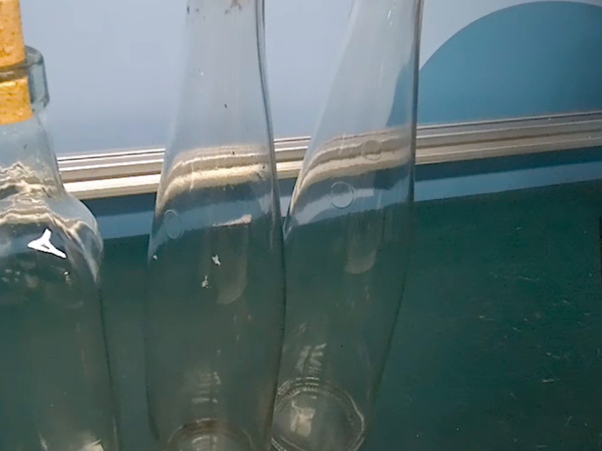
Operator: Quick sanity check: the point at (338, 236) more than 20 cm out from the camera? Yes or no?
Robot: Yes
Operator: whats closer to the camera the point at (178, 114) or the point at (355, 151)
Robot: The point at (178, 114)
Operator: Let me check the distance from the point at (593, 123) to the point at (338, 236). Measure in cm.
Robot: 50.8 cm
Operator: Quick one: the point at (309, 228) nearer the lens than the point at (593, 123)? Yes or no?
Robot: Yes
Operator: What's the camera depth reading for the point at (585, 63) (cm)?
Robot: 71.1 cm
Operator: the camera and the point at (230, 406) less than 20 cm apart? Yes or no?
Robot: No
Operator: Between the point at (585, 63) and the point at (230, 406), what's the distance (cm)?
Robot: 60.2 cm
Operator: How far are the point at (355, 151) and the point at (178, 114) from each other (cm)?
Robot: 8.5 cm
